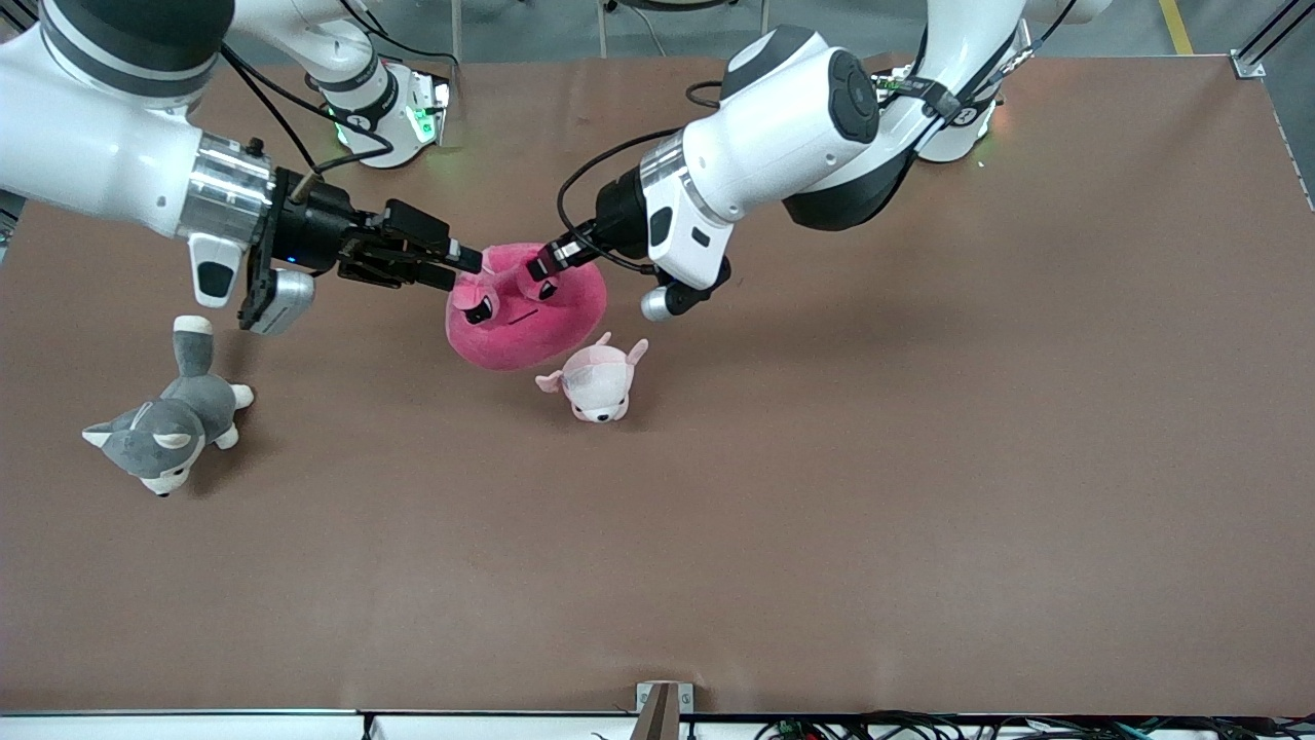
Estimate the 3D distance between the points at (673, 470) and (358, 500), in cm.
50.2
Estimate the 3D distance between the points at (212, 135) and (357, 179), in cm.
83.8
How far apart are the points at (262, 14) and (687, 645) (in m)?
1.09
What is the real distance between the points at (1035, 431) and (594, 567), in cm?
73.5
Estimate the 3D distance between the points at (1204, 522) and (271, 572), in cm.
142.5
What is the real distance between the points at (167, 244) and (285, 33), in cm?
50.6
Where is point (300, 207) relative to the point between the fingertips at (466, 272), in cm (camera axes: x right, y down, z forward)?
-9.6, -3.4, -12.9
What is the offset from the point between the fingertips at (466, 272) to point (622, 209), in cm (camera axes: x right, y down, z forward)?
15.8, -4.0, -9.5
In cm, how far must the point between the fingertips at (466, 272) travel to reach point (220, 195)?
21.8
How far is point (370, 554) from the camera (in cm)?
104.4
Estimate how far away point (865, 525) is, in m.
1.04
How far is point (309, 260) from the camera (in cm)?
56.0
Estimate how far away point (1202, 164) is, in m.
1.27
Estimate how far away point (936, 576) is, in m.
1.01
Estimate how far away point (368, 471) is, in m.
1.09
